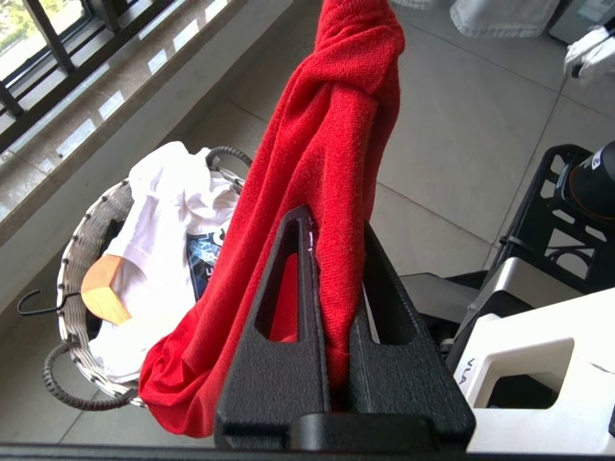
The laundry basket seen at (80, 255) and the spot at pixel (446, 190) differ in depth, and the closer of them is the laundry basket seen at (80, 255).
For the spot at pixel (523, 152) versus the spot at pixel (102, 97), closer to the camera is the spot at pixel (102, 97).
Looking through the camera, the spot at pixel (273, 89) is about one hundred twenty-three centimetres away.
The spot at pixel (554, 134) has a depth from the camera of one hundred twenty-seven centimetres.
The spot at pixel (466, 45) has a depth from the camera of one hundred thirty-nine centimetres.
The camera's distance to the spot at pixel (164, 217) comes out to sixty-six centimetres.
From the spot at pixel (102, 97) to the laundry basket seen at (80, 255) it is thirty-seven centimetres.
